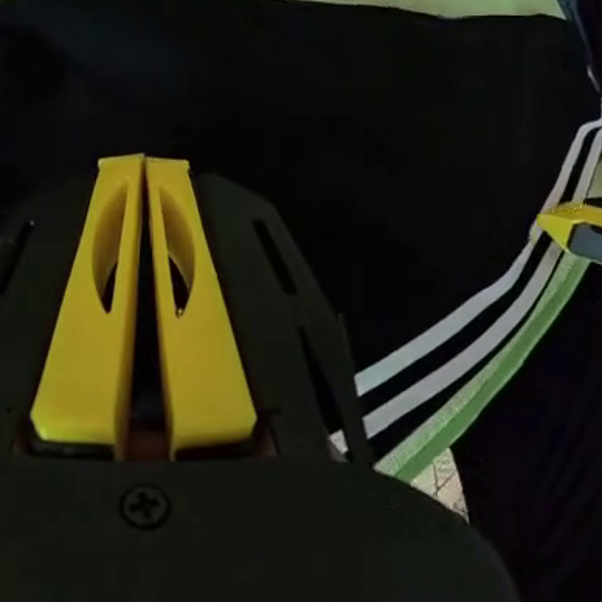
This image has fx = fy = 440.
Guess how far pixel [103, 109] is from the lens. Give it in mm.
Looks like 222 mm.

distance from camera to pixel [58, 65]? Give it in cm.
20.1 cm.

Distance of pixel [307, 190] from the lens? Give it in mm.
The depth is 303 mm.

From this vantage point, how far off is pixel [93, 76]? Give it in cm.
Roughly 21.5 cm.

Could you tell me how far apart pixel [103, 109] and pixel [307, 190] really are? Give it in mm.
The distance is about 151 mm.

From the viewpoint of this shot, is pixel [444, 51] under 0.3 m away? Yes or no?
No.

